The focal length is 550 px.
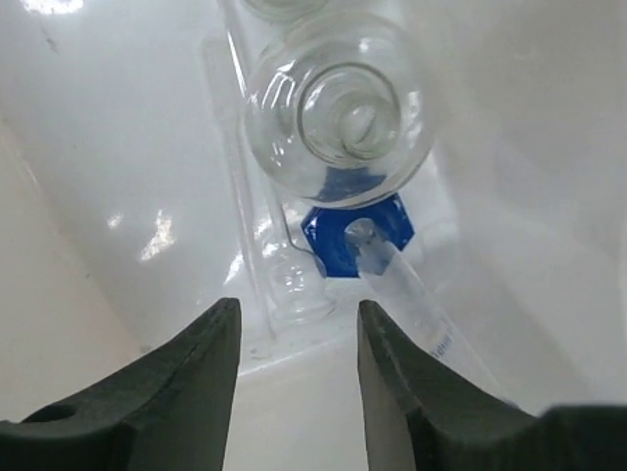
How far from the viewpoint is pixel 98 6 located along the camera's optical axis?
239mm

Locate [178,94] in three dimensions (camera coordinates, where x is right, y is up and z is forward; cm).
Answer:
(-6.3, 6.6, 25.5)

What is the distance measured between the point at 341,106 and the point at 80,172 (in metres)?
0.138

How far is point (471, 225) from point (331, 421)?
13.7 cm

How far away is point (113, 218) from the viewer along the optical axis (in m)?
0.269

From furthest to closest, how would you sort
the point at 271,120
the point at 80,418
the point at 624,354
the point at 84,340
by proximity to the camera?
the point at 84,340
the point at 271,120
the point at 624,354
the point at 80,418

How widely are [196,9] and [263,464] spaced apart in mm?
231

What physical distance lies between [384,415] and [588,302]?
0.423 ft

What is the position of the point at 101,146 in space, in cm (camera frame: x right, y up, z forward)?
(-10.0, 4.2, 25.8)

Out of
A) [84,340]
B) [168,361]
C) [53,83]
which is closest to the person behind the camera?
[168,361]

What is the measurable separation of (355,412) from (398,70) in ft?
0.650

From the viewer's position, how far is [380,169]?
8.47 inches

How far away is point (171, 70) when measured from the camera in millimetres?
251

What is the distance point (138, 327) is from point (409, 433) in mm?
246

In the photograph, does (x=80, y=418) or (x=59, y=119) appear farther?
(x=59, y=119)

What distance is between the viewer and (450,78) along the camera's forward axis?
246 millimetres

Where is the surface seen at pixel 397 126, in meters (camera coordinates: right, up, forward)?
(0.031, 0.041, 0.204)

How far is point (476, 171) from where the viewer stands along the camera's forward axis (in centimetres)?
25.3

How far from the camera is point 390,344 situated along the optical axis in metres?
0.106

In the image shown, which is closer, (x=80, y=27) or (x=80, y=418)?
(x=80, y=418)

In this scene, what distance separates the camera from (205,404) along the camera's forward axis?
10.4cm

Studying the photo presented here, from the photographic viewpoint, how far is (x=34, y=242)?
26.7 centimetres
